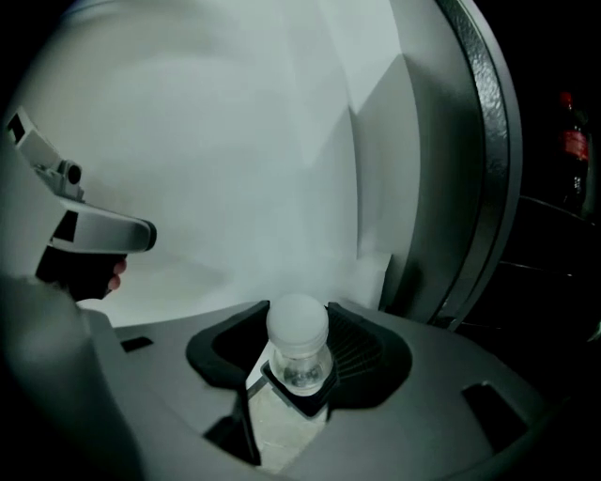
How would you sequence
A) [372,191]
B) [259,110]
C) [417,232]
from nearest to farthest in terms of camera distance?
[259,110] → [417,232] → [372,191]

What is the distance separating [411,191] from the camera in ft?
1.119

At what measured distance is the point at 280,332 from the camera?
7.8cm

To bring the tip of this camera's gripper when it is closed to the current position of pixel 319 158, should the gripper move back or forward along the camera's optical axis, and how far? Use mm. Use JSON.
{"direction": "forward", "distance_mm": 293}

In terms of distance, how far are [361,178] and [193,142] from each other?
45.8cm

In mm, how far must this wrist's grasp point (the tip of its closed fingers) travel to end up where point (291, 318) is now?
24

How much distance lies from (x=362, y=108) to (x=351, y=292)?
63.8 centimetres

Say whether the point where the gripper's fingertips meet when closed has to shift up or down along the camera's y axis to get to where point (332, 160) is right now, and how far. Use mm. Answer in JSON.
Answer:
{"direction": "up", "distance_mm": 271}

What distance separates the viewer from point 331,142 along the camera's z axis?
358 mm

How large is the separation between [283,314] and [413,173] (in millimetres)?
462

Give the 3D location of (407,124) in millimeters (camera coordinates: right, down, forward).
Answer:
(286, -299, 270)

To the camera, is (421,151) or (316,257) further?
(316,257)

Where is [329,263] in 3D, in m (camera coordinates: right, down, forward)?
(0.111, 0.111, 0.544)

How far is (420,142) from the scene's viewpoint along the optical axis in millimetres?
269

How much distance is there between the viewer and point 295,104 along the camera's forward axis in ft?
1.132

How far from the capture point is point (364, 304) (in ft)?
1.650

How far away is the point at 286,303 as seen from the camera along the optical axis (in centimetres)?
9.1

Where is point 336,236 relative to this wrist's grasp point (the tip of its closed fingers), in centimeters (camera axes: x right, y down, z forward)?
(13.0, -5.0, 37.3)

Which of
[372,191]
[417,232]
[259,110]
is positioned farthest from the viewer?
[372,191]

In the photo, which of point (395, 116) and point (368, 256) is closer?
point (395, 116)

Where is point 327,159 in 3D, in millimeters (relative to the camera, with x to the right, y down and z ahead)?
(78, -225, 387)

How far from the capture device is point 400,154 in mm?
319

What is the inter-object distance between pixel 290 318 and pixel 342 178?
396 mm

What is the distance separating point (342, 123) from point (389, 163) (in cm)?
17.7

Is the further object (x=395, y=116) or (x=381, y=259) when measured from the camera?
(x=381, y=259)

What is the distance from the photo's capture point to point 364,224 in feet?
1.570

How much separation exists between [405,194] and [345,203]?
0.186 meters
